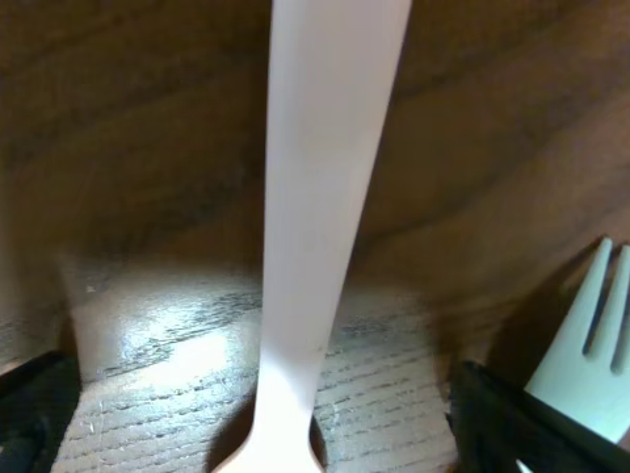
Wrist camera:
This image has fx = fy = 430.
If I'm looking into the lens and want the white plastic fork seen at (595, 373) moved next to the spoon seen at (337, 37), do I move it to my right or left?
right

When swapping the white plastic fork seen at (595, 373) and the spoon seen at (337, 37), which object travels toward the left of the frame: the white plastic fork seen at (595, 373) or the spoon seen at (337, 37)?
the white plastic fork

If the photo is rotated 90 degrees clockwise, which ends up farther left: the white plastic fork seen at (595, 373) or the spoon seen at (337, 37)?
the white plastic fork

